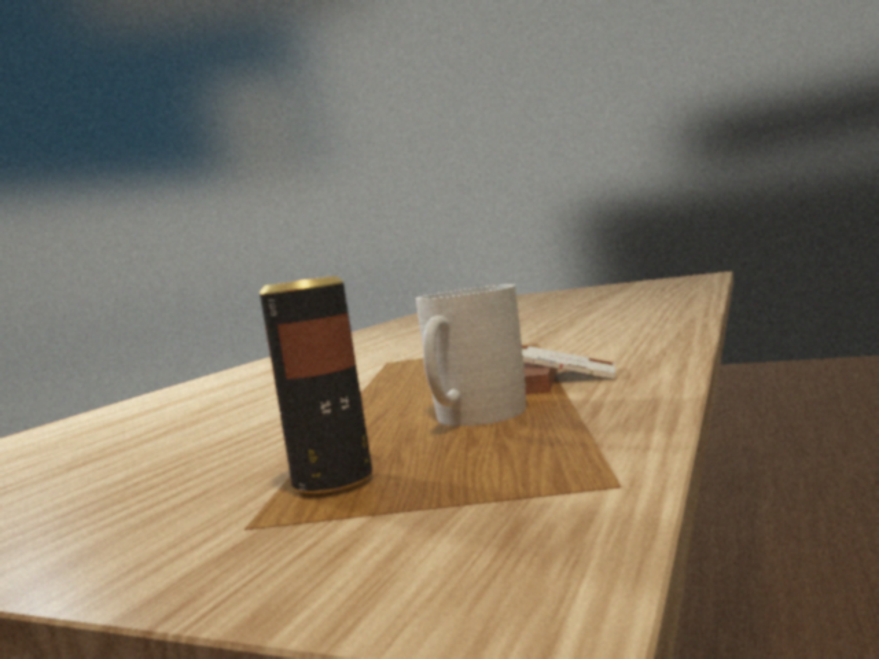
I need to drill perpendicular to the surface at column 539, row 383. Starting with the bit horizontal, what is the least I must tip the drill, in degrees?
0
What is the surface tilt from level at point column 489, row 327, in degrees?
89
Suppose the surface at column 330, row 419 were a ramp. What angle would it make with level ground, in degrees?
90
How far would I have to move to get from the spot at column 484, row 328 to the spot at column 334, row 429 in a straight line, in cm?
16.6
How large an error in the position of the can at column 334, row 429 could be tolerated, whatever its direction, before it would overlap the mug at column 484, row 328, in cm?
7.5
